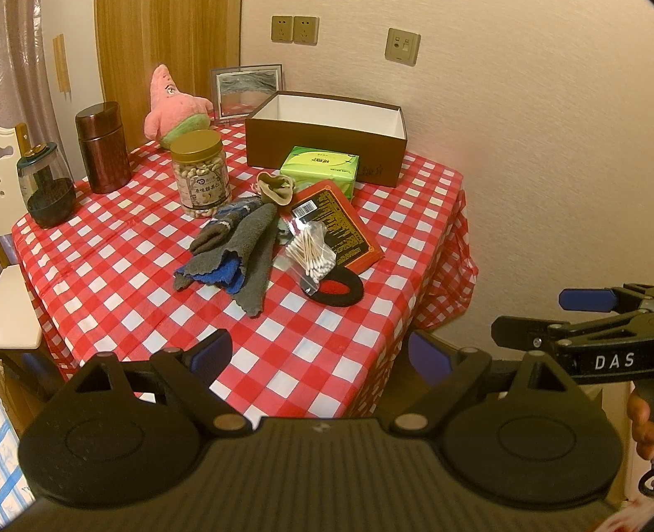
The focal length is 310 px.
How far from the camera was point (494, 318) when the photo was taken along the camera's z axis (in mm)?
964

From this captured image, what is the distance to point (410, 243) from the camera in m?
0.53

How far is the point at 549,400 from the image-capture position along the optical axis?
0.185 ft

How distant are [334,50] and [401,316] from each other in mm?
732

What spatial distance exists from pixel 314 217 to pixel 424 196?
292mm

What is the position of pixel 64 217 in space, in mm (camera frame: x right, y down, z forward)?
(-553, -97, 474)

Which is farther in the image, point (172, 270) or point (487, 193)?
point (487, 193)

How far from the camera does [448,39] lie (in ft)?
1.81

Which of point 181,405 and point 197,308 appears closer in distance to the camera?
point 181,405

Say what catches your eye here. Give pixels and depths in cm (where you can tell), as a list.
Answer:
- green tissue pack (321, 168): 52.2 cm
- beige sock (275, 189): 47.1 cm
- red checked tablecloth (121, 253): 44.6 cm
- dark glass jar (47, 190)
- brown canister (103, 147): 49.7 cm
- nut jar (200, 178): 47.3 cm

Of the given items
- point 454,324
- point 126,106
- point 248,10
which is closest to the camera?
point 126,106

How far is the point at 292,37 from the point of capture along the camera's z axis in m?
0.73

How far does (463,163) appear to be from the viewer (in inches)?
28.93

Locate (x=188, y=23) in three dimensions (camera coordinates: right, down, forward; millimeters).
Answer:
(-393, -692, 615)

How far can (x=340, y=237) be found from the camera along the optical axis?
0.48m

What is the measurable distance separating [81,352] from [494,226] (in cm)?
96.2

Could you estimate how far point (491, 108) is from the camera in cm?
60.5

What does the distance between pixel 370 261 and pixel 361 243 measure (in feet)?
0.11
